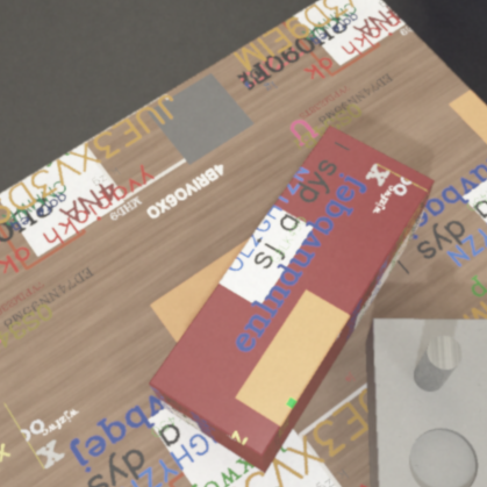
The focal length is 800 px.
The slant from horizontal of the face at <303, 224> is 0 degrees.
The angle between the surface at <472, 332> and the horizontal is 0 degrees.
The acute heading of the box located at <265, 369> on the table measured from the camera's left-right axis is 57 degrees.
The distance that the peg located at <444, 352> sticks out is 4.2 centimetres.
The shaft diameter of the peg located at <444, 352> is 1.6 centimetres.
